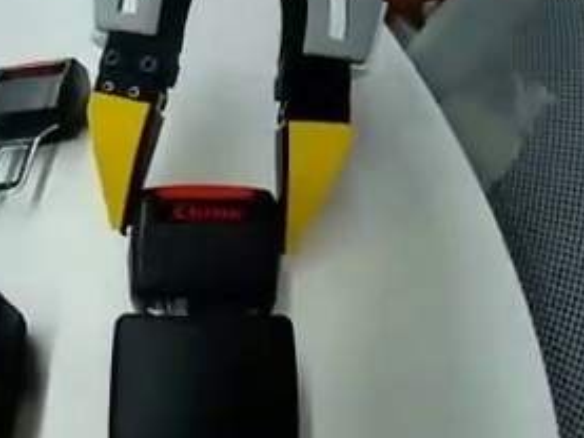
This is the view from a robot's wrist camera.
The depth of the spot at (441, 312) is 174 mm.
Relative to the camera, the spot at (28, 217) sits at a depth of 164 mm.
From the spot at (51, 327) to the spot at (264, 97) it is 161 mm.
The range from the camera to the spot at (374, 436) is 137 mm.
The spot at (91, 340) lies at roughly 137 mm from the camera.
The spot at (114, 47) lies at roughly 141 mm from the camera.
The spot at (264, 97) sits 238 mm from the camera.
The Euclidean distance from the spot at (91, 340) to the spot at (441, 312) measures 135 mm.
